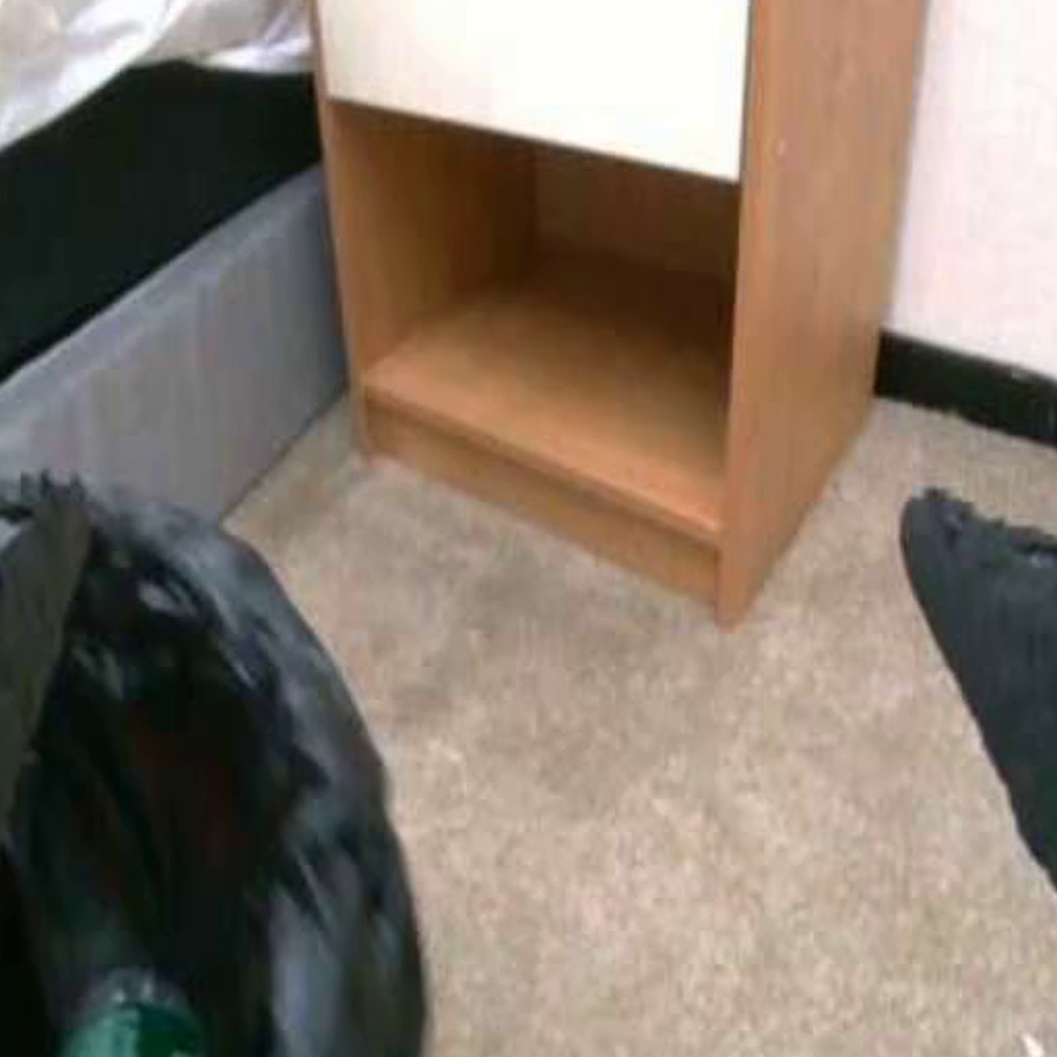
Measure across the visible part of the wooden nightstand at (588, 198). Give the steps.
Actual size ≈ 48.9 cm
Edge pixels: (331, 198), (901, 198)
Size in the image = 901 - 331 = 570 px
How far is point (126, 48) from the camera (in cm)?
71.2
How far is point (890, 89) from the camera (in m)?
0.794
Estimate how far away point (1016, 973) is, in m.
0.580
